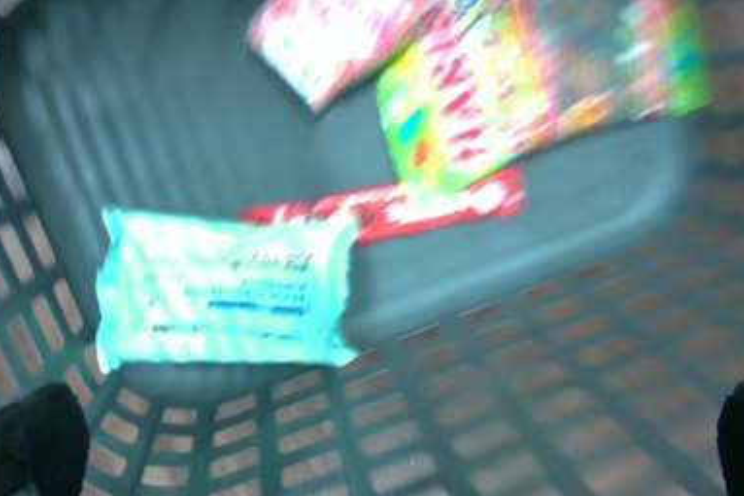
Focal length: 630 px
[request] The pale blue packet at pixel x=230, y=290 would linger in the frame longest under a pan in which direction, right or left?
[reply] left
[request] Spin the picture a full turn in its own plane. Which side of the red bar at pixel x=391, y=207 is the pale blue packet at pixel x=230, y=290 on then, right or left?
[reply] left
